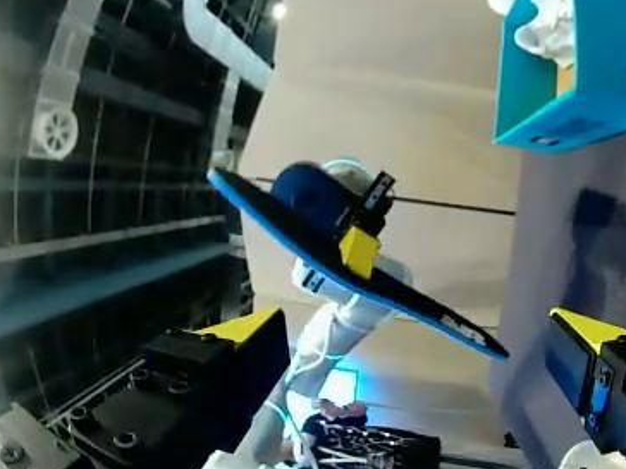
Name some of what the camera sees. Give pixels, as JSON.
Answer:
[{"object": "insole", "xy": [420, 306]}]

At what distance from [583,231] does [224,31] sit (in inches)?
215.82

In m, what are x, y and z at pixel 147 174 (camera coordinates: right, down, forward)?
(-2.315, -0.710, 4.554)

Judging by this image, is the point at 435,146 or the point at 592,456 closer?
the point at 592,456

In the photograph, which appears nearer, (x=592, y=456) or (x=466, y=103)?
(x=592, y=456)

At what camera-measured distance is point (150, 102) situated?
13.797 ft

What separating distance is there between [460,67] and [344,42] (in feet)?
2.104

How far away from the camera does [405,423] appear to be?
1974 millimetres

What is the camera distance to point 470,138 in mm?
1635

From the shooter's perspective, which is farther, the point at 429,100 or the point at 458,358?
the point at 458,358

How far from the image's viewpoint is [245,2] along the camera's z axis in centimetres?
476.6

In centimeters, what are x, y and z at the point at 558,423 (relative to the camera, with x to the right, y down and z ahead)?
(38.6, 35.3, 46.2)

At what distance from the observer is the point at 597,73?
0.281 meters

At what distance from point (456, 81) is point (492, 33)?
0.338m

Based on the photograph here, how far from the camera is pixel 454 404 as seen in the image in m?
1.954

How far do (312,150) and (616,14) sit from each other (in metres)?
1.562

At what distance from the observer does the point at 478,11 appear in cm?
147.0

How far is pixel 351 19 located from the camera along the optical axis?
1.682 metres
